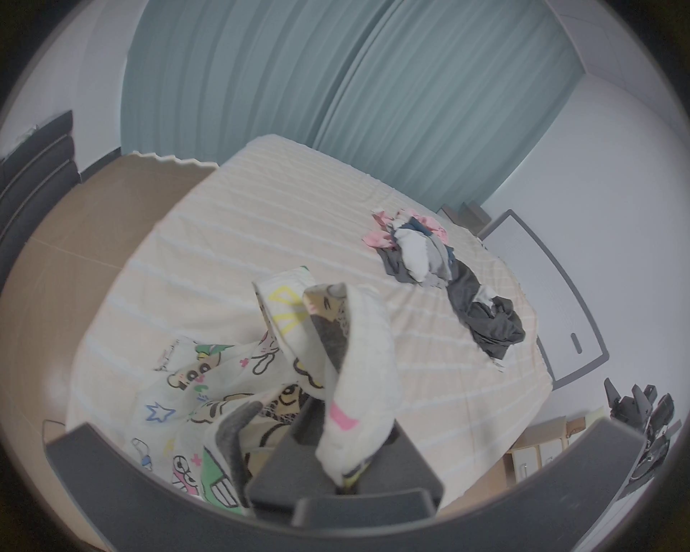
The range from the camera to point (418, 290) is 0.54 m.
The range from the camera to point (367, 272) is 0.47 m.
The range from the camera to point (470, 122) is 1.01 m.
